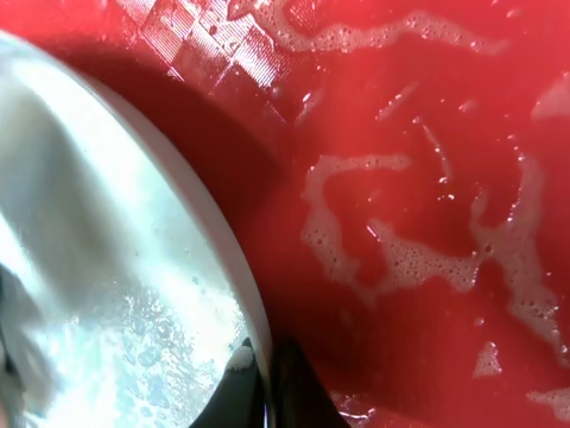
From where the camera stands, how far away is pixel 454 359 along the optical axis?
7.8 centimetres

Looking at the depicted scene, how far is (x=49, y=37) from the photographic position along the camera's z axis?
107 millimetres

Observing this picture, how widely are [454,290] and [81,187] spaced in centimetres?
10.3

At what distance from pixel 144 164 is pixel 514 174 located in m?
0.082

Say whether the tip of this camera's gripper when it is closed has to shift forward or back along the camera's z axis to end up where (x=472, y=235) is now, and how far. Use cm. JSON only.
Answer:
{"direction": "back", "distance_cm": 2.3}

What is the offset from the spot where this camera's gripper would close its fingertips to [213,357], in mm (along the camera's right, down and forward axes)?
(-16, 5, 12)

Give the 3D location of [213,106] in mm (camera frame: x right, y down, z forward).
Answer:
(-17, -25, 89)

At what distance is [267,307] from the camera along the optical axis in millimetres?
96

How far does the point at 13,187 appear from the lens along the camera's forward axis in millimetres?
126

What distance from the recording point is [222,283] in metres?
0.099

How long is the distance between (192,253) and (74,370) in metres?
0.082

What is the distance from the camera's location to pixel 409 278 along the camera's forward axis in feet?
0.258

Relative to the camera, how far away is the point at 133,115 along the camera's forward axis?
0.098 metres

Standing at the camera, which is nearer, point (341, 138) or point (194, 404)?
point (341, 138)

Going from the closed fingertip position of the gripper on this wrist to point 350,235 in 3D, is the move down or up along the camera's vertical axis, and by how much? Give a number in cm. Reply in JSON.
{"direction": "up", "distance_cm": 3.0}

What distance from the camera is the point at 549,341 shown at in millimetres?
70

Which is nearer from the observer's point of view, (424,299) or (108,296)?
(424,299)

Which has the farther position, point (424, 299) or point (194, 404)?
point (194, 404)

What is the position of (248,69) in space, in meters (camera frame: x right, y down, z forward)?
(-0.008, -0.031, 0.083)

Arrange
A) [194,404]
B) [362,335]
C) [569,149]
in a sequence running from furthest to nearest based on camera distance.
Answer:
[194,404]
[362,335]
[569,149]

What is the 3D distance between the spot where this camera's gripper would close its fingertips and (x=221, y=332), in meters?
0.016

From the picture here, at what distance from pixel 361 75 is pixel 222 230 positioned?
47 mm

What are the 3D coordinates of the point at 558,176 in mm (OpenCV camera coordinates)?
(44, -6, 64)

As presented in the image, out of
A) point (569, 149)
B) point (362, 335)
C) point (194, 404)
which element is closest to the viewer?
point (569, 149)

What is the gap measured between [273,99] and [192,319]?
6.4 cm

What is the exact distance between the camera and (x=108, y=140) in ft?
0.332
